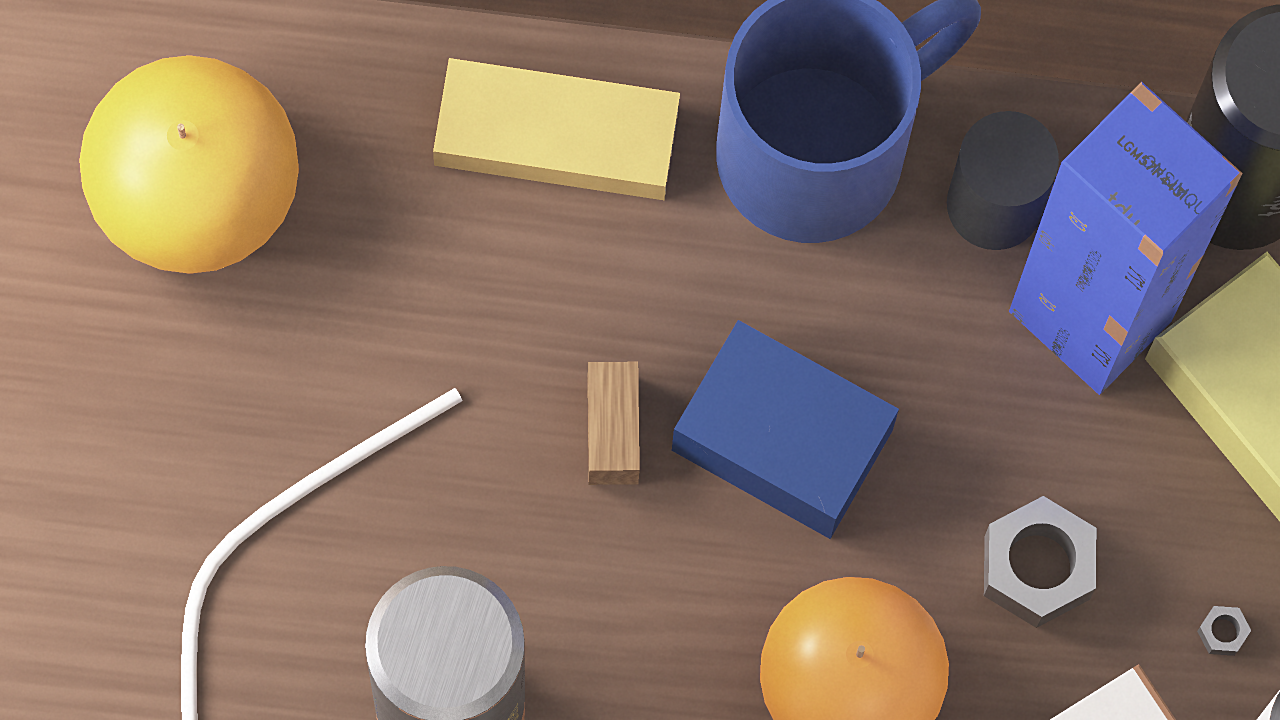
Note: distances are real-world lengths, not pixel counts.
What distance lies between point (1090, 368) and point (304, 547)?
29.2 centimetres

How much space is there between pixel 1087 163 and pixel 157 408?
37.5 cm

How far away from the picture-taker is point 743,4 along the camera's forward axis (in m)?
2.833

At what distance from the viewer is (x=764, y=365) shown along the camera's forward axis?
180.0cm

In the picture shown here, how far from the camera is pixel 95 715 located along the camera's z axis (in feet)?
5.894

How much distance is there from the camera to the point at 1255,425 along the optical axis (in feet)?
5.895

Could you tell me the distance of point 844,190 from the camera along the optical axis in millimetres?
1783

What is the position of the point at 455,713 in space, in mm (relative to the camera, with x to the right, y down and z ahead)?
(-61, 117, 1665)

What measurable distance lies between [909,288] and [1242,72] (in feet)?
0.576

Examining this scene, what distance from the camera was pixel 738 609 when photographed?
5.941 ft

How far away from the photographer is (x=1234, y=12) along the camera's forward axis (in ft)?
9.310

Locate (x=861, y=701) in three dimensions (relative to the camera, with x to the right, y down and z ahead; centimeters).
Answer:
(7.7, 11.9, 174.4)

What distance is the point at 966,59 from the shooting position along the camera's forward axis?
282.8cm

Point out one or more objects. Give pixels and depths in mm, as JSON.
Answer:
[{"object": "mug", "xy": [826, 109], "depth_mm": 1855}, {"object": "can", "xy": [446, 649], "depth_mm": 1669}]

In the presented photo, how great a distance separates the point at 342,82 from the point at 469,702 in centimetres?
29.5

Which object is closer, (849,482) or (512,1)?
(849,482)

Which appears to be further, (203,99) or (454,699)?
(203,99)

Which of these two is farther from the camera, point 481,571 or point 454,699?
point 481,571
